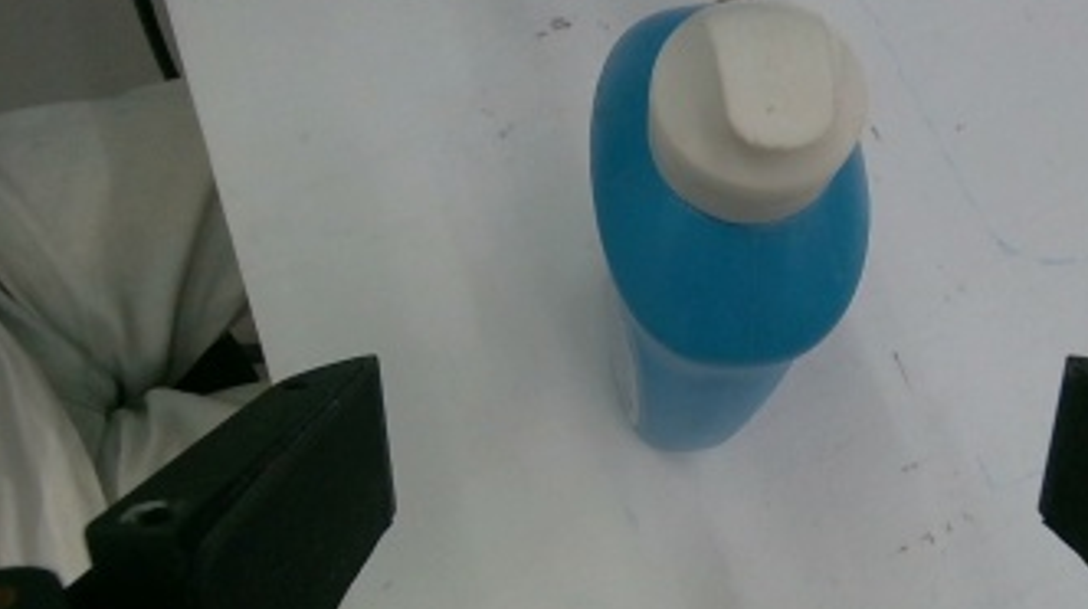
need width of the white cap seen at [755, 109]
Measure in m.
about 0.031 meters

